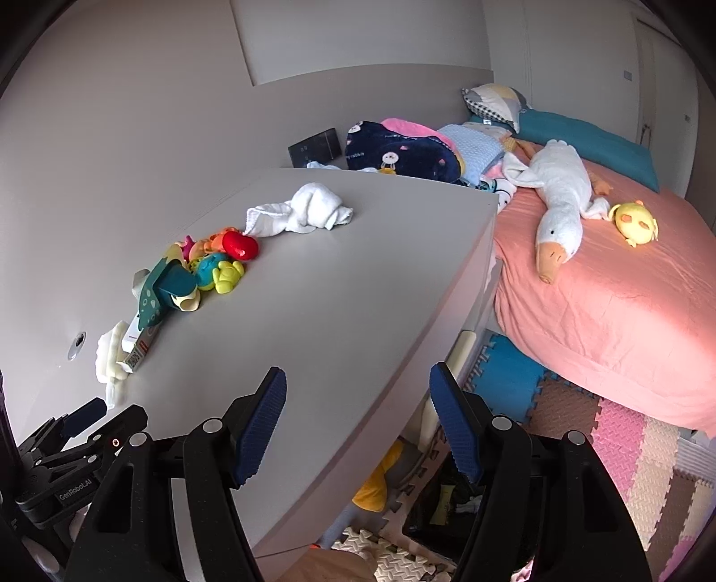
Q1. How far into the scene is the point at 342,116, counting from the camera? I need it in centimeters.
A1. About 66.8 cm.

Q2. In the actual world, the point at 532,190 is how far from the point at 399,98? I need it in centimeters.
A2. About 61.6 cm.

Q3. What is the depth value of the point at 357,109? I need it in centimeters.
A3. About 70.0 cm.

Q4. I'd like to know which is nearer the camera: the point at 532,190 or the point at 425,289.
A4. The point at 425,289.

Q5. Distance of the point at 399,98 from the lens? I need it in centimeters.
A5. About 83.2 cm.

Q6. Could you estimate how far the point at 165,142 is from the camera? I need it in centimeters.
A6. About 35.1 cm.

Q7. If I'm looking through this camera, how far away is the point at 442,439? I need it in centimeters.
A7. About 79.4 cm.

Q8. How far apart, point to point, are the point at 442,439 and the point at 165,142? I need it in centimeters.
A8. About 107.5 cm.

